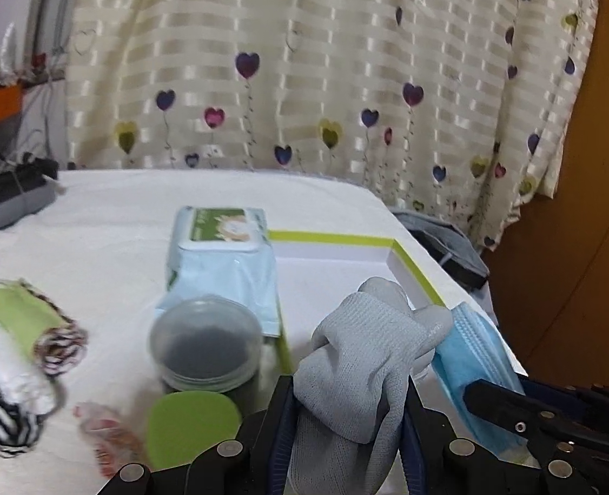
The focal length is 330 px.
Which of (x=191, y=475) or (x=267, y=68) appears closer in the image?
(x=191, y=475)

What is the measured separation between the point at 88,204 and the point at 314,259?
0.350 metres

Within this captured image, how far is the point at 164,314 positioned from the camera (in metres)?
0.193

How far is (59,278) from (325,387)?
32.8 cm

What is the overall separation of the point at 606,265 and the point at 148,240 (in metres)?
1.024

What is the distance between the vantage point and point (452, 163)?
2.895 ft

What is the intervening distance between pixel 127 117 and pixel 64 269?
1.468ft

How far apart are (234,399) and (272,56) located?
0.683 metres

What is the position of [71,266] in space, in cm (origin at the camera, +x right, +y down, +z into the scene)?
(-25.8, 0.9, 30.3)

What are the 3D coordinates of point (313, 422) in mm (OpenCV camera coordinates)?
(2, 58, 101)

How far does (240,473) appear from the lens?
0.066m

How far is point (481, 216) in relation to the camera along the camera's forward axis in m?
0.977

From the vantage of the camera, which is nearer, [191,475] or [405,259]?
[191,475]

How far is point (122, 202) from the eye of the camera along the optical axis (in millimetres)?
440

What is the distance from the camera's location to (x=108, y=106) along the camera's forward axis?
575mm

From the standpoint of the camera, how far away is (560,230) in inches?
31.12

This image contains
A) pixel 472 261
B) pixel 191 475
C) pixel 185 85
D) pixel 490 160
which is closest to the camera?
pixel 191 475

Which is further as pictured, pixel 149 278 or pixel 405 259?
pixel 405 259

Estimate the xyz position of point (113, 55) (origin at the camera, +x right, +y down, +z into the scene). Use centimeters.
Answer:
(-39.4, -40.3, 51.6)

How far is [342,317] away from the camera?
0.383ft

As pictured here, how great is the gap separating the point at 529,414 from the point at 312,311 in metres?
0.216

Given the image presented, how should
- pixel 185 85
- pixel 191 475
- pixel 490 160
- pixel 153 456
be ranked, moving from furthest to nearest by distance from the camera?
pixel 490 160 → pixel 185 85 → pixel 153 456 → pixel 191 475

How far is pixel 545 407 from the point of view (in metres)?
0.105
